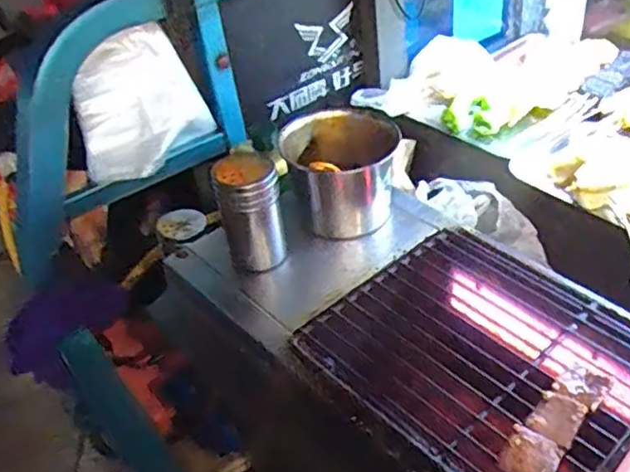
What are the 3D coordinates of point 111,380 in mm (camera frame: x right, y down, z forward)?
(-307, 219, 996)

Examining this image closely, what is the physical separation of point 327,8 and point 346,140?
0.794 feet

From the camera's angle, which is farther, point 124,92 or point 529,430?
point 124,92

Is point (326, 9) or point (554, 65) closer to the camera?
point (326, 9)

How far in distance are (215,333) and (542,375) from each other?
0.370 m

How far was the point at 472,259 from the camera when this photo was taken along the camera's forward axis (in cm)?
66.6

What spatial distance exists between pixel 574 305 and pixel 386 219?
23.4 centimetres

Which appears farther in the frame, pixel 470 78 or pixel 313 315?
pixel 470 78

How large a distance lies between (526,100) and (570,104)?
0.064 m

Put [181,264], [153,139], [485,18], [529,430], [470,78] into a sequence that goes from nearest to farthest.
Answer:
[529,430] → [181,264] → [153,139] → [470,78] → [485,18]

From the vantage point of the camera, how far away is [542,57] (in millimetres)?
981

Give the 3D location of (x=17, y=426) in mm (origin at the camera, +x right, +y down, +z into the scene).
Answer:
(-871, 563, 1959)

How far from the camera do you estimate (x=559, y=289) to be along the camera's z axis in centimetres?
62.2

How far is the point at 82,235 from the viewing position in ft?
4.517

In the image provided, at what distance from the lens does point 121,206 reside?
49.00 inches

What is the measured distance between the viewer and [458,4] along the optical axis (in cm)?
100.6

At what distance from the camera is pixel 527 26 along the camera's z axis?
1096 mm

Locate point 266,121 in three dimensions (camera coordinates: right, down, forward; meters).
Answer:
(-0.068, -0.161, 0.903)

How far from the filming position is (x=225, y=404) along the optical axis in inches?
29.52

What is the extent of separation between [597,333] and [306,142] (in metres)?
0.378

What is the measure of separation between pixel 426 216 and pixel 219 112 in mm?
314

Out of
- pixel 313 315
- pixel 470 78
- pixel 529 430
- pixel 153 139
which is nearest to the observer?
pixel 529 430

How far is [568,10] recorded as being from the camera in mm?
1050
